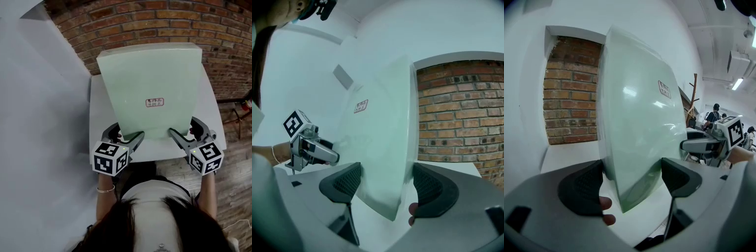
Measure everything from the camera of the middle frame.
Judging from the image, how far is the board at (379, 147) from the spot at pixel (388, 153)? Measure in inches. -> Approximately 0.6 in.
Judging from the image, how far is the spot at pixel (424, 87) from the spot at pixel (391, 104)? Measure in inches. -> Approximately 20.0 in.
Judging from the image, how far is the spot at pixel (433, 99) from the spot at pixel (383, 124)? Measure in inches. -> Approximately 19.6 in.
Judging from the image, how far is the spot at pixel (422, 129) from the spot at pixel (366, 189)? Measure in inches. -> Approximately 20.0 in.
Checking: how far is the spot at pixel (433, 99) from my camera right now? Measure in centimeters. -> It's roughly 39.4 cm from the lens.
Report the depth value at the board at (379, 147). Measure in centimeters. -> I'd estimate 8.8 cm.
